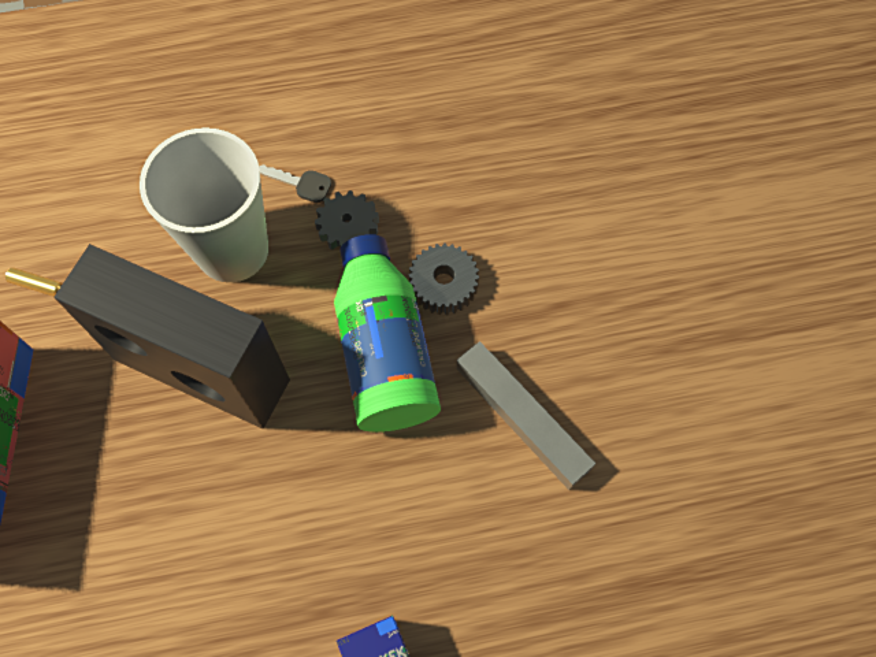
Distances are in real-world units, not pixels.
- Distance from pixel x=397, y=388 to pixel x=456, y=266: 10.6 cm
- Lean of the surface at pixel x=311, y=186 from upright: 89 deg
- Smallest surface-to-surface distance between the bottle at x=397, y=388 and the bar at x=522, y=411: 1.8 cm
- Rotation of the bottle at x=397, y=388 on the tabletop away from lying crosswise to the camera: 78 deg
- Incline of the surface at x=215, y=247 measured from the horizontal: 83 deg
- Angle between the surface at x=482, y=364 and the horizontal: 0 deg
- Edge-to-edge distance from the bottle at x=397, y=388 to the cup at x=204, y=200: 4.8 cm
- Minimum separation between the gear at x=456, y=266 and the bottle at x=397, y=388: 0.4 cm
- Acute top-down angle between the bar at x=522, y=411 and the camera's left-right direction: 49 deg
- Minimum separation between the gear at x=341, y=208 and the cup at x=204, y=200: 3.2 cm
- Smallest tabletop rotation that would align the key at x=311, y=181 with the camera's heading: 69 deg
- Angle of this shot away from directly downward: 21 deg
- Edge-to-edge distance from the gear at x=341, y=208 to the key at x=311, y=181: 0.4 cm
